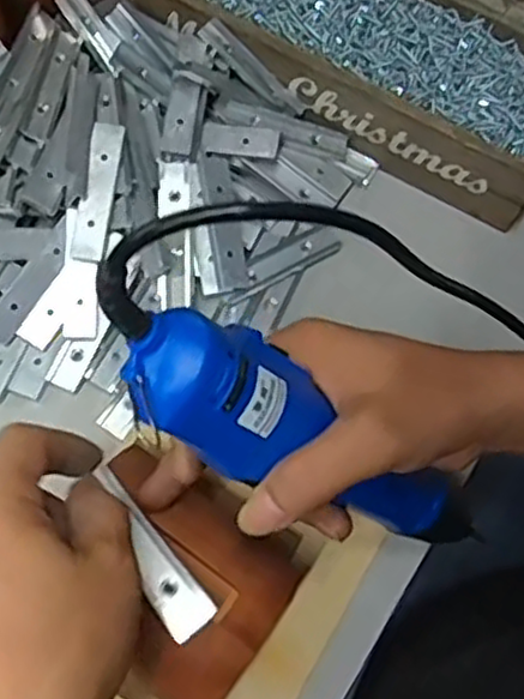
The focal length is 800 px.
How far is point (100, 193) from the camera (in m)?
0.46
